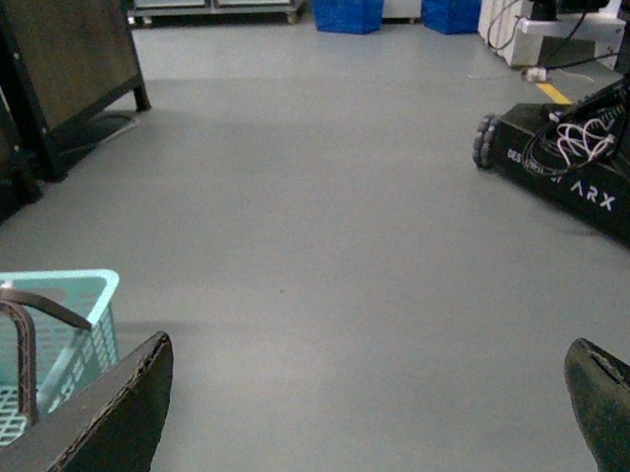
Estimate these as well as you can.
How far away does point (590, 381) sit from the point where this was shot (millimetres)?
The camera is 88 mm from point (590, 381).

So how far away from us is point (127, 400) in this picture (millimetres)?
Somewhere near 79 mm.

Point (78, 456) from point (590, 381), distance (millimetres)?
It comes to 88 mm.

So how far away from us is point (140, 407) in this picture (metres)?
0.084 m.

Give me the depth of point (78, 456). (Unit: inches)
Roughly 2.7 in from the viewpoint.

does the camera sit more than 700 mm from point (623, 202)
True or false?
True.

